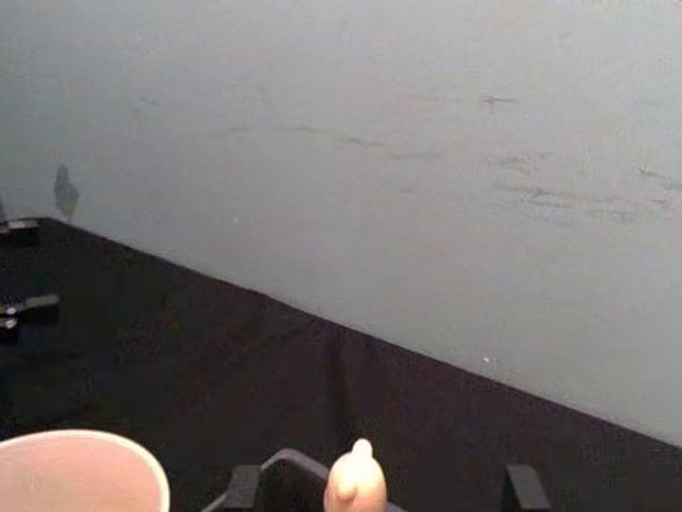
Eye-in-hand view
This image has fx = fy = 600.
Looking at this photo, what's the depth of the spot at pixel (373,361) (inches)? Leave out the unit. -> 19.9
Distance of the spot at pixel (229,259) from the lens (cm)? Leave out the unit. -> 66.0
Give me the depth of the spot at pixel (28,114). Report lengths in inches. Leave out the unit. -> 32.4
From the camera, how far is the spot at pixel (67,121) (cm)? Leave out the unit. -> 77.3
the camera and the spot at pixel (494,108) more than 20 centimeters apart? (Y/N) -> Y.
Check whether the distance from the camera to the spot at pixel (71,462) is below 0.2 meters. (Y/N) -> N.
